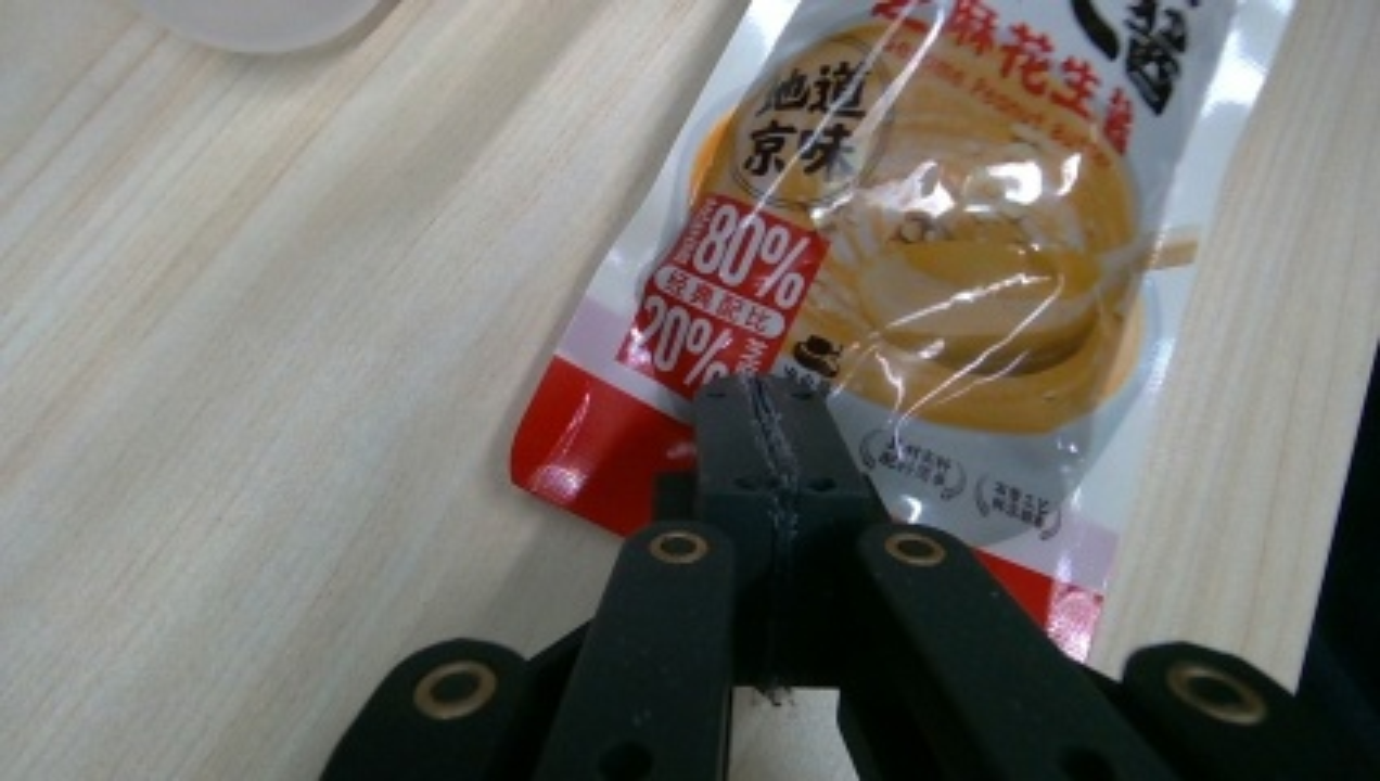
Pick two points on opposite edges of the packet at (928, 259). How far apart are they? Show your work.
Actual span ≈ 9.3 cm
Edges: (660, 174), (1172, 337)
Apparent span = sqrt((1172 - 660)^2 + (337 - 174)^2) = 537 px
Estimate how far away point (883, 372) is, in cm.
11.1
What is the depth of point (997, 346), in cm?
11.2
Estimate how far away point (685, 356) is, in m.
0.111
